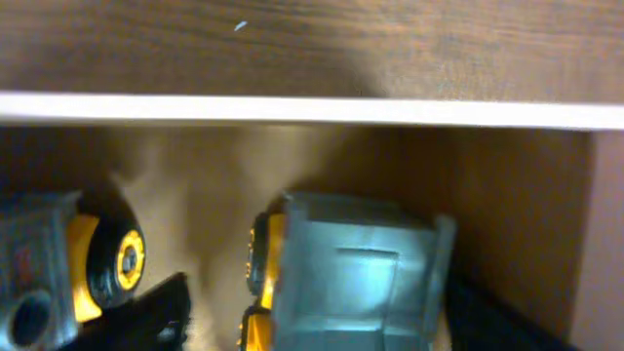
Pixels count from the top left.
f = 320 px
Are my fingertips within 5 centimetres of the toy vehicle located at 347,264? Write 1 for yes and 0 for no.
1
